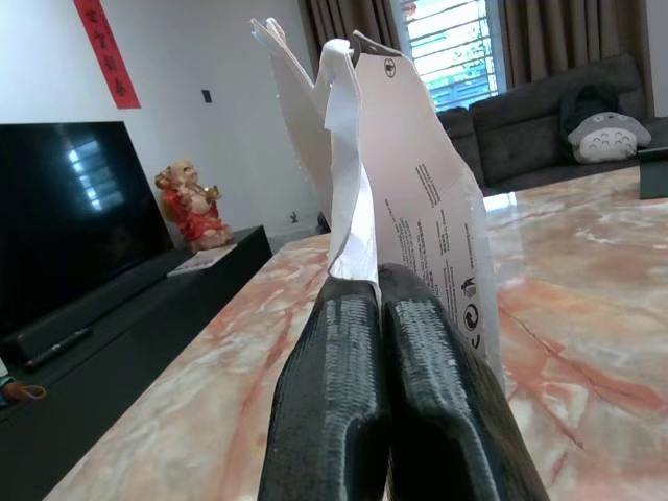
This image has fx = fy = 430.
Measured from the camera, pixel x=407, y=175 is 13.0 centimetres away.
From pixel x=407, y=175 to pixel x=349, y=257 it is 5.8 centimetres.
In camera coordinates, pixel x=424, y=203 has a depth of 12.9 centimetres.
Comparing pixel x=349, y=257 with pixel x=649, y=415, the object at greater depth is pixel x=649, y=415.
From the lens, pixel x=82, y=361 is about 77.4 centimetres away.
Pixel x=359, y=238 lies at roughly 8.4 centimetres from the camera.
